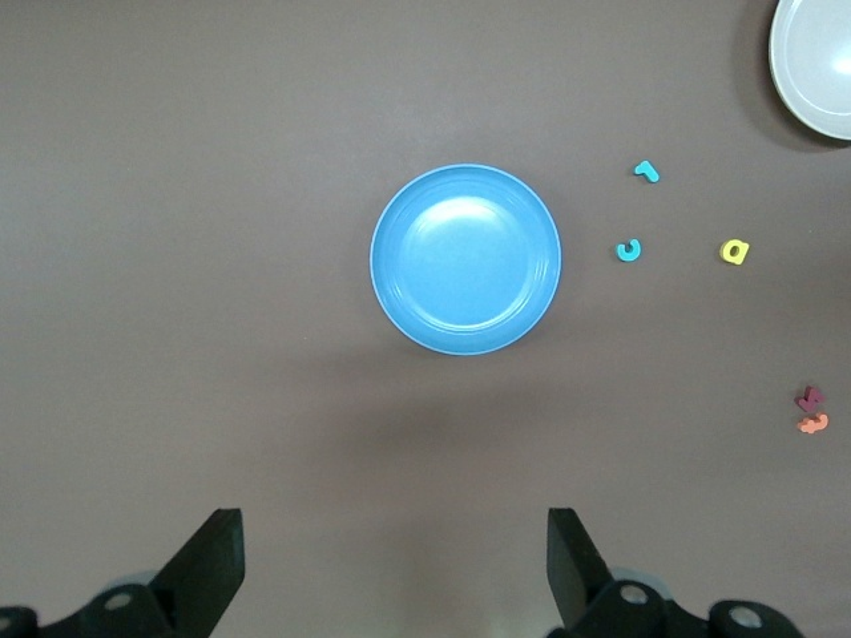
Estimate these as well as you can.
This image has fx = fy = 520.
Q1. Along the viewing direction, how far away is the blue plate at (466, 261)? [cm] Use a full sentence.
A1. The blue plate at (466, 261) lies at roughly 54.8cm from the camera.

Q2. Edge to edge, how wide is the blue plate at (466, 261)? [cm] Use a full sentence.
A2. The width of the blue plate at (466, 261) is 19.8cm.

